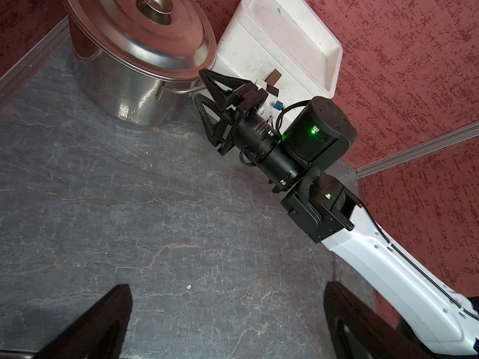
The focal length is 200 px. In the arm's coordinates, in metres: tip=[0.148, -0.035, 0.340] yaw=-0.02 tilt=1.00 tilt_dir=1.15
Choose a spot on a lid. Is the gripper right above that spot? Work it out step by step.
Lid: at (157, 35)
Spot straight below the gripper: (128, 278)
Gap right in the image ≈ -0.043 m (measured parallel to the ground, though from here the point appears right of the landing spot)
Gap up in the image ≈ 0.345 m
Image right, in the arm's axes = (cos(yaw), sin(yaw)) = (cos(-0.02), sin(-0.02)) = (1.000, -0.020)
Image up, in the arm's axes = (-sin(yaw), cos(yaw)) = (0.020, 1.000)
Move = gap right × image right + gap up × image up = -0.043 × (1.000, -0.020) + 0.345 × (0.020, 1.000) = (-0.036, 0.346) m
Target = tip + move = (0.148, -0.035) + (-0.036, 0.346) = (0.112, 0.311) m
Distance to move = √((-0.036)² + 0.346²) = 0.348 m
Lined up (within 0.02 m)? 0.348 ≥ 0.02, so no
